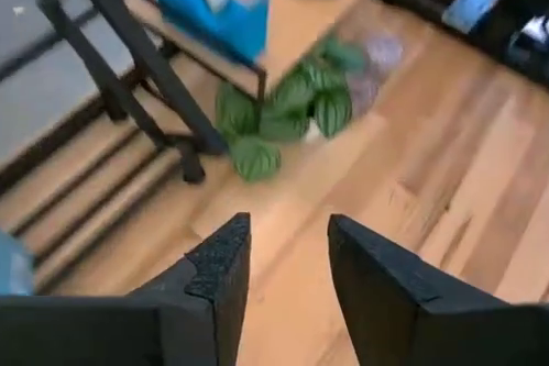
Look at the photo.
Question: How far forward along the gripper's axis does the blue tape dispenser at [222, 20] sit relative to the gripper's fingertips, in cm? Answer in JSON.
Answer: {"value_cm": 24.9}

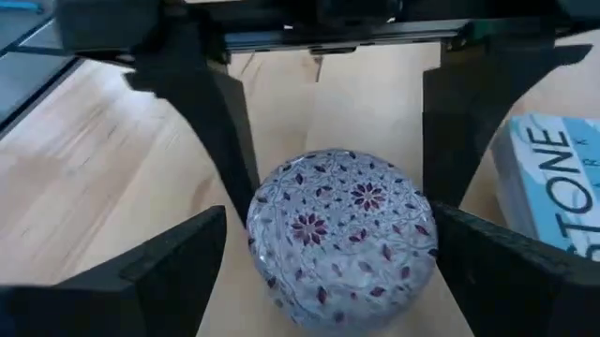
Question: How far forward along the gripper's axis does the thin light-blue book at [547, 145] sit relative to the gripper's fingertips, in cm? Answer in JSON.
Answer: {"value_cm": 2.3}

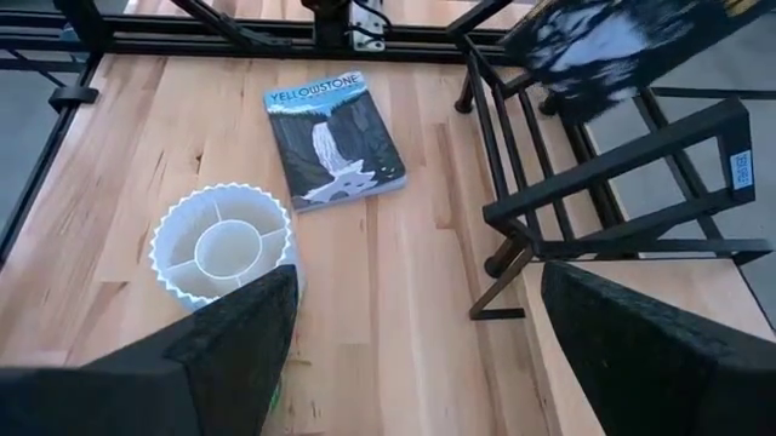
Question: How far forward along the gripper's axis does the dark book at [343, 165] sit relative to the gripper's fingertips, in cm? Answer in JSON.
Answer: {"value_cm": 42.4}

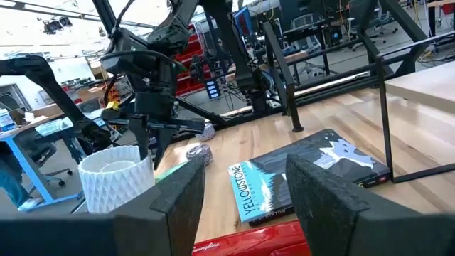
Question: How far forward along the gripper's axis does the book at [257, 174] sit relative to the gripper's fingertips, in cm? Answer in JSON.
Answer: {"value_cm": 25.2}

